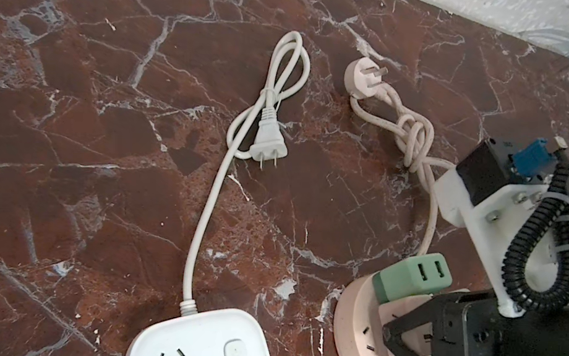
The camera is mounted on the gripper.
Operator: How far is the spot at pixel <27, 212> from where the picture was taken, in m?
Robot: Roughly 0.275 metres.
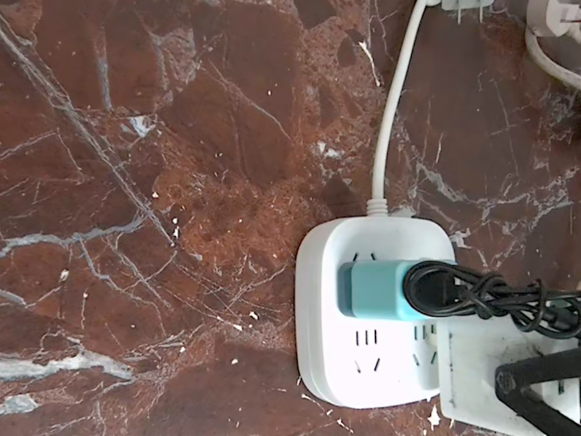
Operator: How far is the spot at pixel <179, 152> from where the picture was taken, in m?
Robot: Roughly 0.277 metres.
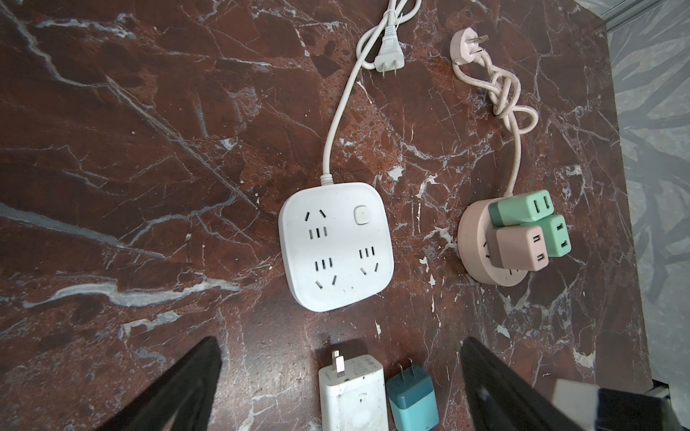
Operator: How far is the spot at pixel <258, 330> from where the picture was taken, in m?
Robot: Roughly 0.206 metres.
